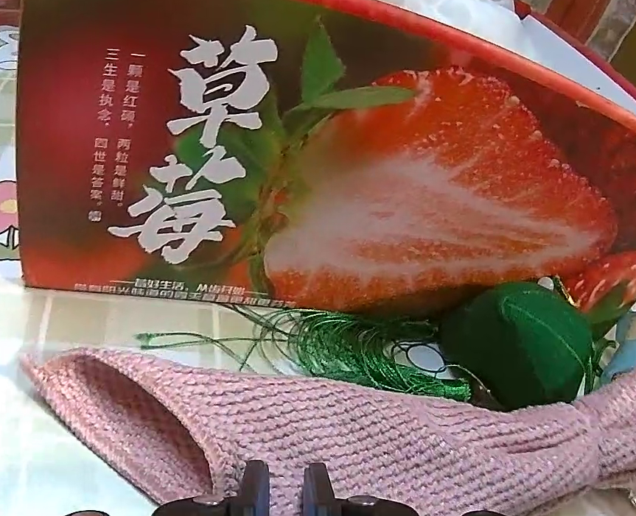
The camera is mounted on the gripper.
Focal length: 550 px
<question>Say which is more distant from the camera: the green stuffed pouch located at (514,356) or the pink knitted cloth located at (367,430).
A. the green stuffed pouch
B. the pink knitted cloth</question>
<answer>A.</answer>
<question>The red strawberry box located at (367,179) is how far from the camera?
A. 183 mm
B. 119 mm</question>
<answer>A.</answer>
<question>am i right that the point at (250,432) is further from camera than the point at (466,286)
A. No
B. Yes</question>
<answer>A.</answer>
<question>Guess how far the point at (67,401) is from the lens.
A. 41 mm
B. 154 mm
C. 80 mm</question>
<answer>B.</answer>
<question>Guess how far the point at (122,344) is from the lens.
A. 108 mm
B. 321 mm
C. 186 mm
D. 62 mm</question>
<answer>C.</answer>
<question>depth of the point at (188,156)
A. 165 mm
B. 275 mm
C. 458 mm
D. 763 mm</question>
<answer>A.</answer>
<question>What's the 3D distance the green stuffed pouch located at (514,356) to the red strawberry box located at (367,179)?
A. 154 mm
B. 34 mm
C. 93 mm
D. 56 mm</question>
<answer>C.</answer>
